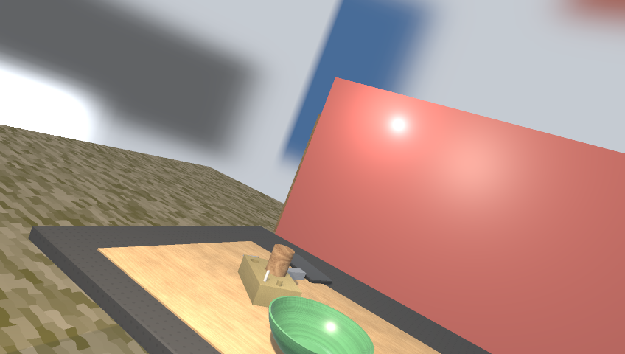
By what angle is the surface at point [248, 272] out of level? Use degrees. 90 degrees
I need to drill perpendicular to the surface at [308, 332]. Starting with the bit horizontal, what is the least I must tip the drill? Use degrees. 54 degrees
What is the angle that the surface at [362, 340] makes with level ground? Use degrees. 67 degrees
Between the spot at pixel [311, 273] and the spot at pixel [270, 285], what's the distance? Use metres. 0.257 m
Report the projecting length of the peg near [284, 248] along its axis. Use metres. 0.050 m
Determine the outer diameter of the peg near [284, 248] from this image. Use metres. 0.042 m
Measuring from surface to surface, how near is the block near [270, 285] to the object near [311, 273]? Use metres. 0.101 m
